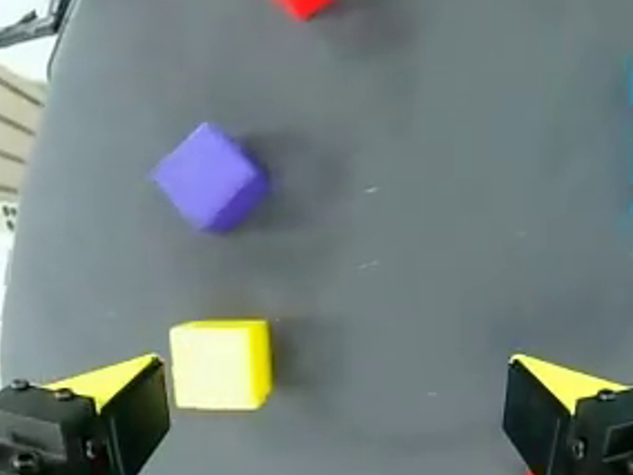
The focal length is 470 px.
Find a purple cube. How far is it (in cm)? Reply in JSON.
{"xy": [212, 181], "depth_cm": 16.4}
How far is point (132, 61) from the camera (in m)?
0.207
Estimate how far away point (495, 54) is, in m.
0.201
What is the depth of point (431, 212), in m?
0.191
